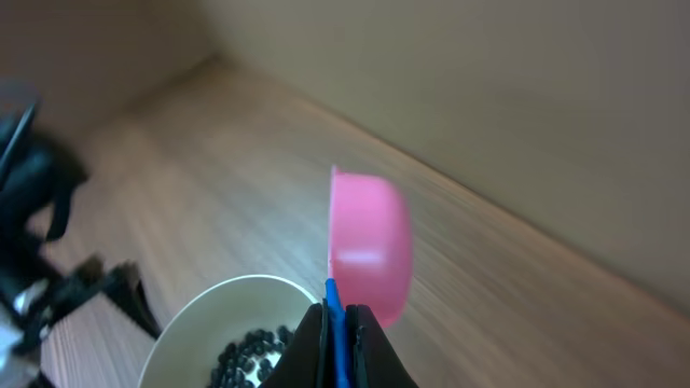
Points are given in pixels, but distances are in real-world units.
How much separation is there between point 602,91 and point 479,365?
25.5 centimetres

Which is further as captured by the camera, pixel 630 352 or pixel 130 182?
pixel 130 182

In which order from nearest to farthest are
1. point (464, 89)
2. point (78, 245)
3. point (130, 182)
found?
point (464, 89), point (78, 245), point (130, 182)

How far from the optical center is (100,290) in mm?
285

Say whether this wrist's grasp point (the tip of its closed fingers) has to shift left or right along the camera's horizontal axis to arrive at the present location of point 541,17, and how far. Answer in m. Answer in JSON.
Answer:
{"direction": "right", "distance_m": 0.150}

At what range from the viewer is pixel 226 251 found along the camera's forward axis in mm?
478

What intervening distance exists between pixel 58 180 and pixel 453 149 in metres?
0.398

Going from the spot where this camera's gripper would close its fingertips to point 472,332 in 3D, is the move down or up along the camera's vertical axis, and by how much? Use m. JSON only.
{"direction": "down", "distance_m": 0.103}

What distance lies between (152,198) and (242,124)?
8.07 inches

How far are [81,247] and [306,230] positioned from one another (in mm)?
381

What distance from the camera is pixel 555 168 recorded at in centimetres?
33.4

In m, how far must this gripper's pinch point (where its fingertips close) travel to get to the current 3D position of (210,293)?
0.267

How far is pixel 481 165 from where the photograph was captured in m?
0.412

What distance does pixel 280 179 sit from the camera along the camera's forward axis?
542mm

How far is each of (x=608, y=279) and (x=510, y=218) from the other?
110 millimetres

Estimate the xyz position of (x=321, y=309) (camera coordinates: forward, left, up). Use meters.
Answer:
(0.086, 0.005, -0.029)

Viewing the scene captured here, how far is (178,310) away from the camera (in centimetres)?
43.7

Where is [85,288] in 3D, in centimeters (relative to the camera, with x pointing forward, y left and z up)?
(28.2, 20.9, -7.7)

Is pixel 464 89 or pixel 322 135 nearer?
pixel 464 89

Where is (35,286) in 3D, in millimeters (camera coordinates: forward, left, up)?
(273, 241, -73)

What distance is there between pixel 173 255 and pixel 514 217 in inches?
17.95

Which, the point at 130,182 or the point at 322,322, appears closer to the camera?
the point at 322,322

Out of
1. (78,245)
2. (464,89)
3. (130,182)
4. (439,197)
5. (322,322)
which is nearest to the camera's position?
(322,322)

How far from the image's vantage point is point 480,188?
1.437 feet

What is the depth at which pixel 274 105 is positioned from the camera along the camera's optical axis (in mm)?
675

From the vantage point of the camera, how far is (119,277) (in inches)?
11.55

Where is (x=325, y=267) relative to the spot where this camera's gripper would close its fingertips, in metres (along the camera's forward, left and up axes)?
(0.332, 0.020, -0.056)
